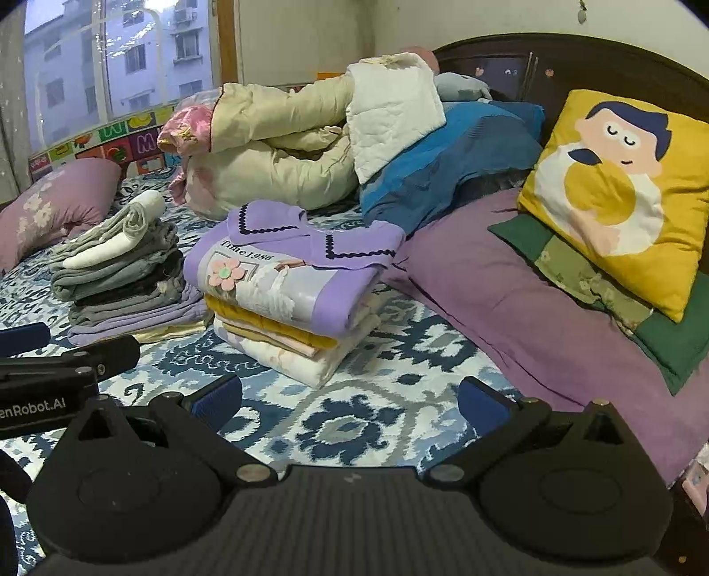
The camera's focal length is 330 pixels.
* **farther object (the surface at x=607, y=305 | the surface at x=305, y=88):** The surface at x=305, y=88.
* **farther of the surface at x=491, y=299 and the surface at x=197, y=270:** The surface at x=491, y=299.
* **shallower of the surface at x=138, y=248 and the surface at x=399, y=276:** The surface at x=138, y=248.
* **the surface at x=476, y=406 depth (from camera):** 4.3 inches.
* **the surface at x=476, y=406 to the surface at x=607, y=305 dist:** 16.6 inches.
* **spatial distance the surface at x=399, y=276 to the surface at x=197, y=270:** 14.2 inches.
